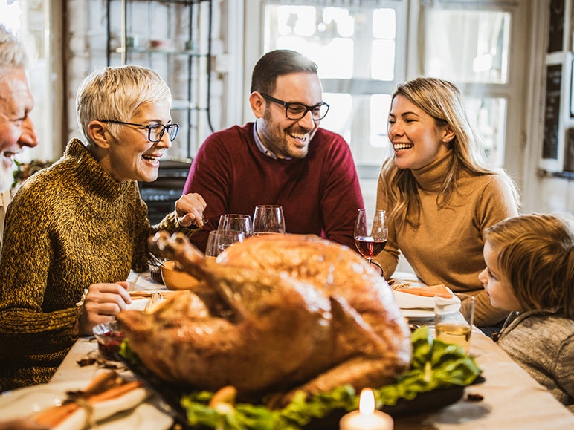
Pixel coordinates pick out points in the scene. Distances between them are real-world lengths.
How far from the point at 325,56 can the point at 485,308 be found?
3.07 m

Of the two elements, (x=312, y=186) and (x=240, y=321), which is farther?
(x=312, y=186)

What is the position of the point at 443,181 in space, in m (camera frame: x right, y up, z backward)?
(0.58, 0.12, -2.64)

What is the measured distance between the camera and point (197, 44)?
463 centimetres

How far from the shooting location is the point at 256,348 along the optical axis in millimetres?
1075

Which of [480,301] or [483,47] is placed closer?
[480,301]

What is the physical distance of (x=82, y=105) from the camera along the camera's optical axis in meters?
2.17

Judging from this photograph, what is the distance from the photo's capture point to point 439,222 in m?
2.59

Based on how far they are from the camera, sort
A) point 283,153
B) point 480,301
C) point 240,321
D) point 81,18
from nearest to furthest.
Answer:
point 240,321
point 480,301
point 283,153
point 81,18

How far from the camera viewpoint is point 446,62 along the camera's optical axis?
4.96 m

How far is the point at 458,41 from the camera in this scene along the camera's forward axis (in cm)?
495

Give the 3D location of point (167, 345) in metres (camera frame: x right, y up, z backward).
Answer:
(-0.18, -0.20, -1.12)

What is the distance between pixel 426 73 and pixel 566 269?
3.50 m

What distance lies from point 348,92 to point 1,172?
12.2 ft

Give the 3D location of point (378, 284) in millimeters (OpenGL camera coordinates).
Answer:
(158, -119, -1239)

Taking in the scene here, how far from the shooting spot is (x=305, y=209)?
9.49 feet

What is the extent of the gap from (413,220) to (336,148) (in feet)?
1.60

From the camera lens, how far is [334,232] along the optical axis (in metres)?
2.87

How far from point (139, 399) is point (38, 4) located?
3.87m

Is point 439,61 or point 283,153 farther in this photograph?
point 439,61

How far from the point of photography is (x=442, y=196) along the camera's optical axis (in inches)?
103

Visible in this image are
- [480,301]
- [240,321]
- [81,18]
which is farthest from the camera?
[81,18]

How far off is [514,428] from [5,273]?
49.5 inches
